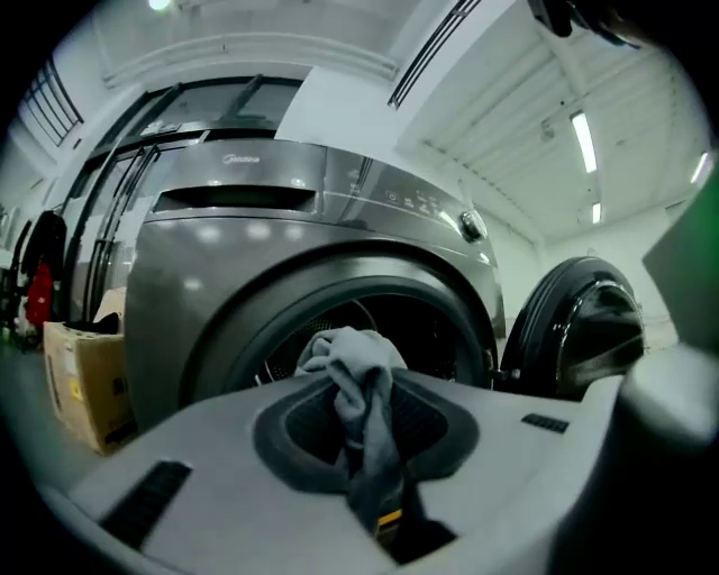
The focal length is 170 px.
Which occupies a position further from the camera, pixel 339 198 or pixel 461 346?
pixel 461 346

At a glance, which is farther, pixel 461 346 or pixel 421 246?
pixel 461 346

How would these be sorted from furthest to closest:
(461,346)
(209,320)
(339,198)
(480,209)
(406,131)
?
(480,209)
(406,131)
(461,346)
(339,198)
(209,320)

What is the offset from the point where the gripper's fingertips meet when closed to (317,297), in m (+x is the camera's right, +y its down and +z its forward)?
(-0.050, -0.042, 0.052)

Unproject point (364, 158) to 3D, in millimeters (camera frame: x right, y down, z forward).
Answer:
(5, -172, 200)

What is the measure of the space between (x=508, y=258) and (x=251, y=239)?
358.1 centimetres

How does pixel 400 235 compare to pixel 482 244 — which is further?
pixel 482 244

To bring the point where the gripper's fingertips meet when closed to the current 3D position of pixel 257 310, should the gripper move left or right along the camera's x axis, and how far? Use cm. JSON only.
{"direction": "left", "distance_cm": 10.0}

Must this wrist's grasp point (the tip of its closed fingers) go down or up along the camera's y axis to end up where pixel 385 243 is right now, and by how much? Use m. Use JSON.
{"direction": "up", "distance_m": 0.100}

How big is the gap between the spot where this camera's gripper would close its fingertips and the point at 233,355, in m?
0.120

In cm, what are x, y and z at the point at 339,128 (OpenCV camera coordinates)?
(-21.6, -160.0, 136.2)

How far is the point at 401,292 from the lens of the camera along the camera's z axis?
20.5cm

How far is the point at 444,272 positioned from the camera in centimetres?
22.8

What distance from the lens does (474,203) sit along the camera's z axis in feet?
7.481

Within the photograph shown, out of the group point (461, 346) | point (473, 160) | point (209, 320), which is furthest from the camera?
point (473, 160)

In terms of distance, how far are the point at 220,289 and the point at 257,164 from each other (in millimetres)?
142

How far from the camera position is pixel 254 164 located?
0.147m

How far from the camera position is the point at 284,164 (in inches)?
6.25

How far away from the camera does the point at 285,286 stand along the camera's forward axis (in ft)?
0.490

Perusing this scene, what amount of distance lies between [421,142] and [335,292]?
243.0 cm

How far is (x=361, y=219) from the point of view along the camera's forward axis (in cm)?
17.5

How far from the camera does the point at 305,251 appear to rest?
0.146 meters

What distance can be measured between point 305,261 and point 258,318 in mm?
67

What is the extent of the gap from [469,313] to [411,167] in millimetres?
1955

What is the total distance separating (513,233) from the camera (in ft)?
9.342

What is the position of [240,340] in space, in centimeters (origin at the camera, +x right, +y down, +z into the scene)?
(-10.5, 4.9, 12.7)

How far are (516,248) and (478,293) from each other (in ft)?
13.001
